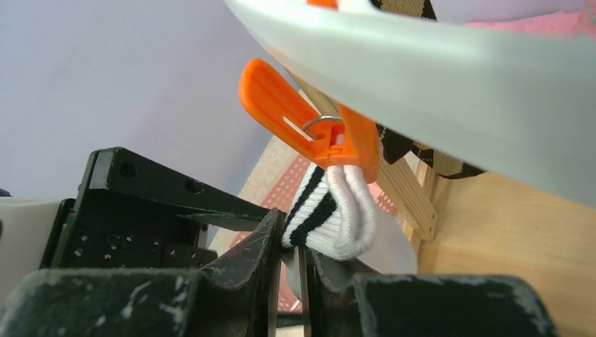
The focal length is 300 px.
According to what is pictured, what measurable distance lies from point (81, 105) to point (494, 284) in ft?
2.34

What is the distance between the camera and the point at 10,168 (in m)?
0.54

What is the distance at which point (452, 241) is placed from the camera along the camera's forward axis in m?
0.45

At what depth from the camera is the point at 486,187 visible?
45.1 centimetres

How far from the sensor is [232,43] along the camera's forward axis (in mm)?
737

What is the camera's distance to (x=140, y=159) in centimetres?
14.6

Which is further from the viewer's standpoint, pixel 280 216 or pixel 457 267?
pixel 457 267

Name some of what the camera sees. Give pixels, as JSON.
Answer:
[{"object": "metal wire", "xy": [331, 117]}, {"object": "hanger", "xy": [436, 78]}]

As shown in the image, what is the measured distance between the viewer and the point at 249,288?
5.9cm

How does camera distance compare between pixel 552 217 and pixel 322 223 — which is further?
pixel 552 217

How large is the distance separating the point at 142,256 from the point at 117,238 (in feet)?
0.06

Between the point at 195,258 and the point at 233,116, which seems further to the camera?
the point at 233,116

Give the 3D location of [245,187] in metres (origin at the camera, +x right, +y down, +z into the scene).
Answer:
(-0.137, 0.043, 0.796)

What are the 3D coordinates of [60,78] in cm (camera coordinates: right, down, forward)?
(-43.4, -16.7, 54.7)

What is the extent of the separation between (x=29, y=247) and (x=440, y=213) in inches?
19.04

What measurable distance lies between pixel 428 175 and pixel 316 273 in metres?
0.45

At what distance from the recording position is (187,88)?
0.70 m

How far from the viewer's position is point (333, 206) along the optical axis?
0.338 feet
